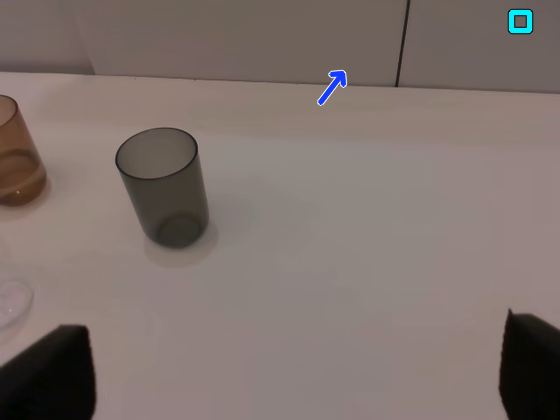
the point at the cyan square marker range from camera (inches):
22.6
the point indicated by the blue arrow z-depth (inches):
25.7
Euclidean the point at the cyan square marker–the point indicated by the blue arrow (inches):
7.9
